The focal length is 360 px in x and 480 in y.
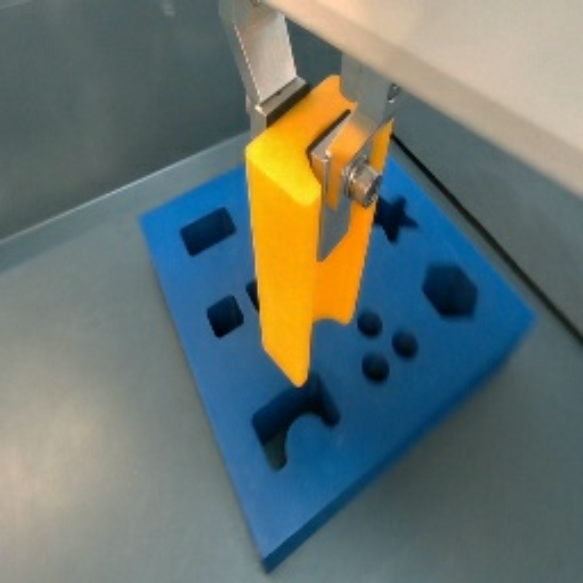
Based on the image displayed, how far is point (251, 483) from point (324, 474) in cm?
4.3

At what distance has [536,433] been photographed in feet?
0.875

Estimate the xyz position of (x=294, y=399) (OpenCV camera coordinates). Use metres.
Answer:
(0.007, 0.056, 0.246)

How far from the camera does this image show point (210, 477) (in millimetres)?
256

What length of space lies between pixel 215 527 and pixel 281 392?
8.4 cm

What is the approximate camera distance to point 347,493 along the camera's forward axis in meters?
0.215

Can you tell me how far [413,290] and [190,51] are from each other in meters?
0.290

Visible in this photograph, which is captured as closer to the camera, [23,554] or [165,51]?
[23,554]

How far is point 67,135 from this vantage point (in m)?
0.350

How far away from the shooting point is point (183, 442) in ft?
0.877

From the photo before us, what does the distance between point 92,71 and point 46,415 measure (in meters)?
0.238

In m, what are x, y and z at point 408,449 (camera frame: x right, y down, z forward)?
(0.092, 0.088, 0.262)

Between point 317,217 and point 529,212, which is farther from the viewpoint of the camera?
point 529,212

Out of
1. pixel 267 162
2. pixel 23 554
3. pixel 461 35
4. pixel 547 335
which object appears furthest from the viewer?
pixel 547 335

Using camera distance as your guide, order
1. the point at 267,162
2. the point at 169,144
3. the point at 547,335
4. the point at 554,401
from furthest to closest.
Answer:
the point at 169,144, the point at 547,335, the point at 554,401, the point at 267,162

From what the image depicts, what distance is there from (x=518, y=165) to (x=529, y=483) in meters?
0.212

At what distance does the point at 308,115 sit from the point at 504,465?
0.247 meters

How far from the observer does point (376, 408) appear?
0.741ft

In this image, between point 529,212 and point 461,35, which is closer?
point 461,35

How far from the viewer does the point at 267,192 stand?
0.387 feet

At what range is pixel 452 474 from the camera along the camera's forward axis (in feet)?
0.835

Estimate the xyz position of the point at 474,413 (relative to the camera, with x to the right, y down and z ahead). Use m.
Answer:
(0.148, 0.071, 0.275)

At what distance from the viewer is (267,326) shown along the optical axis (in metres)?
0.176
